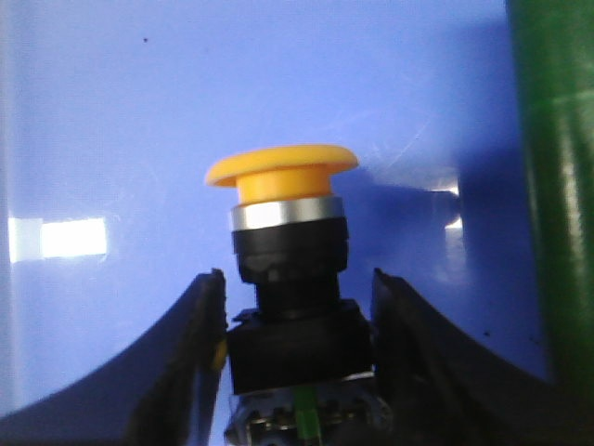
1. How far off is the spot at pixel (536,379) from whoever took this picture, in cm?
Maybe 7.3 centimetres.
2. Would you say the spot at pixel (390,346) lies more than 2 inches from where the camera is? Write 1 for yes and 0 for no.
1
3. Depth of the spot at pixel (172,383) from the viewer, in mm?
73 millimetres from the camera.
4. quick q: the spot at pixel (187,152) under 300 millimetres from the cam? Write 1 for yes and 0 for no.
1
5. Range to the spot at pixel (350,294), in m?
Roughly 0.152 metres from the viewpoint.
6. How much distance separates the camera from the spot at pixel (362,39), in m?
About 0.155 metres.
